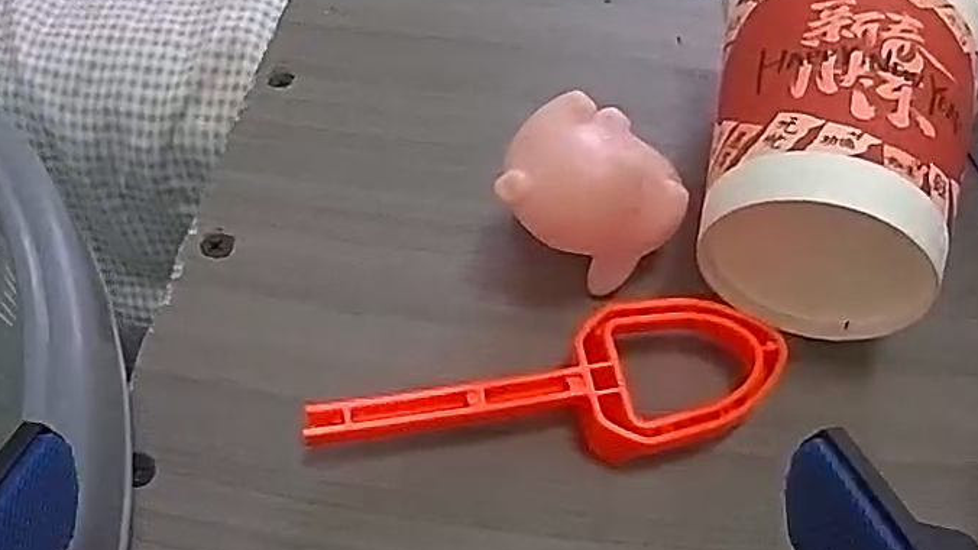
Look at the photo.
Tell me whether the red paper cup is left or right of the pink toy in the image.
right

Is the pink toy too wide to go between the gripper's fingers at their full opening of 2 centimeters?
yes

